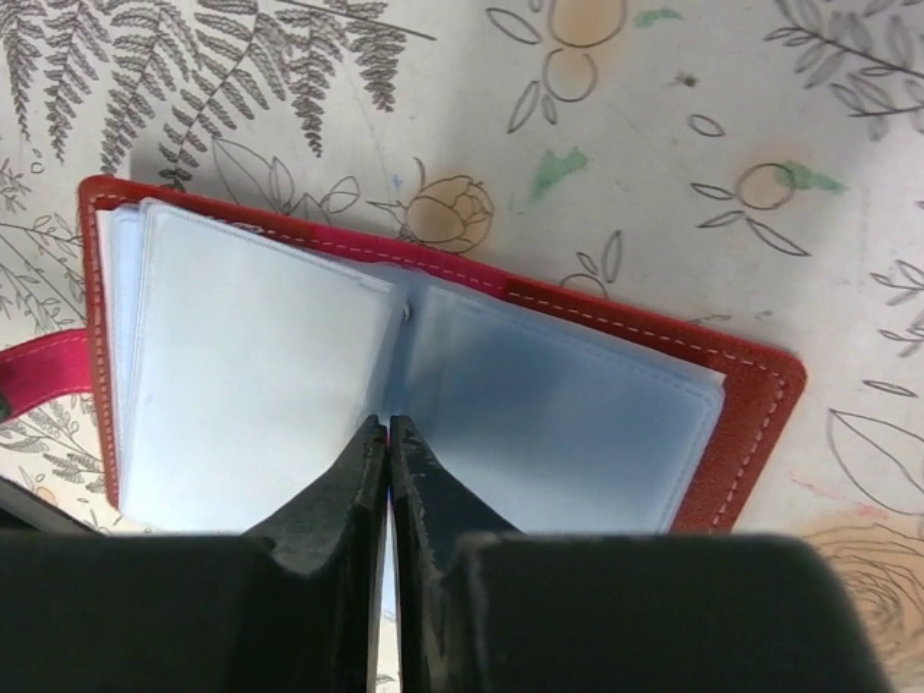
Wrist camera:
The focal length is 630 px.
With 10 millimetres more along my pointing direction, would I still be short of the red card holder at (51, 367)? Write 1 for yes and 0 for no.
1
Is the gripper more to the left than the red card holder is? Write 1 for yes and 0 for no.
0
